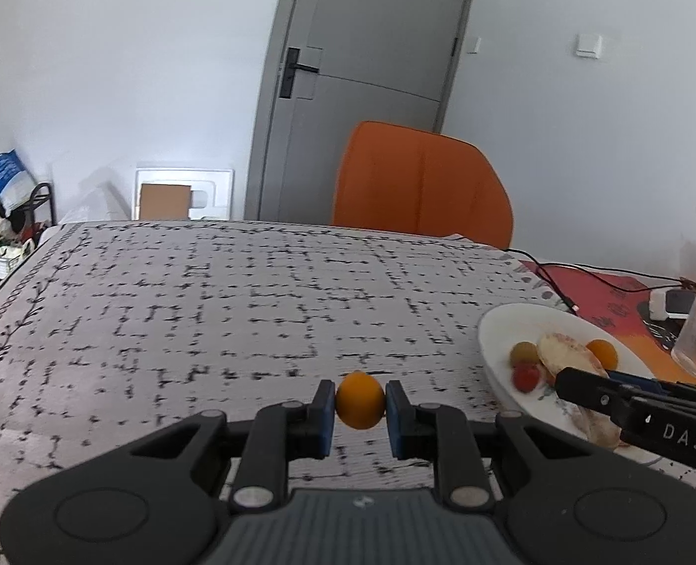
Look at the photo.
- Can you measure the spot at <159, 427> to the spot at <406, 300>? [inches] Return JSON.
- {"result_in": 10}
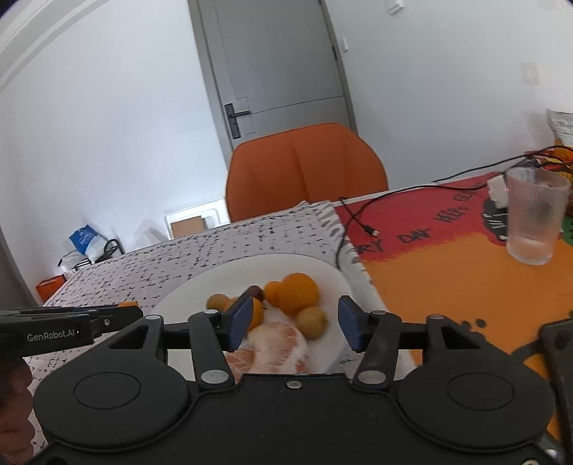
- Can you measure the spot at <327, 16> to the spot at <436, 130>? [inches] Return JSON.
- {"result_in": 48}
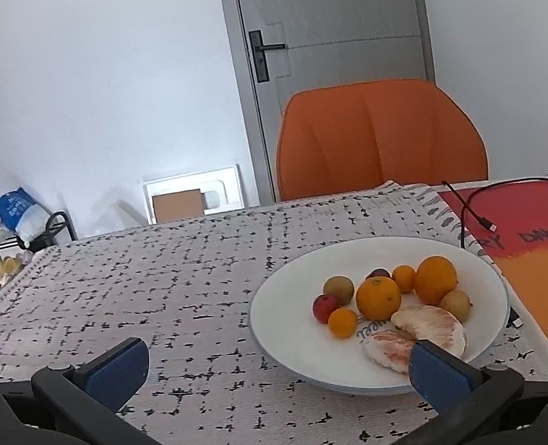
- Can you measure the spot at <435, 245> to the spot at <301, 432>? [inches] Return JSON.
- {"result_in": 9}
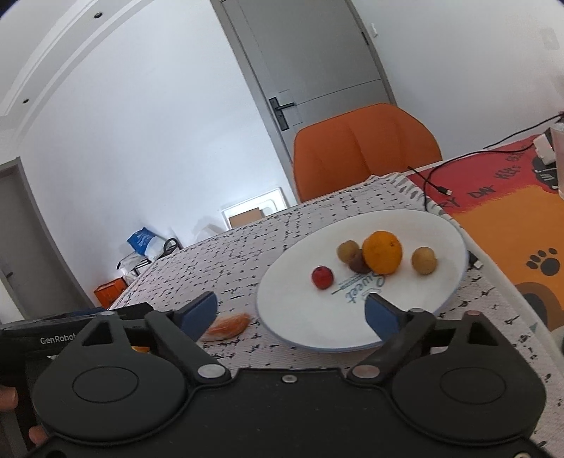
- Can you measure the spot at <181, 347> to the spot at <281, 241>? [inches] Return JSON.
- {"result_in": 15}
